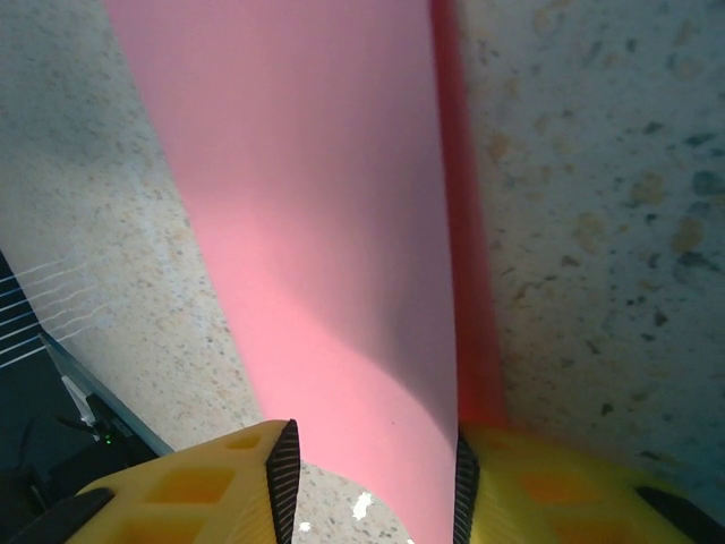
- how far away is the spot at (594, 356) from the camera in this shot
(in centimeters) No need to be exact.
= 7
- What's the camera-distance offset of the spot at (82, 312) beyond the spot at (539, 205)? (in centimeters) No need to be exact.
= 28
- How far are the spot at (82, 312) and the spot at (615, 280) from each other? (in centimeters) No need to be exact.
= 38
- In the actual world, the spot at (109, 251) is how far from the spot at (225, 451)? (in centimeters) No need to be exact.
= 18
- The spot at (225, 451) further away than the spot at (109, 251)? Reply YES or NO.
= NO
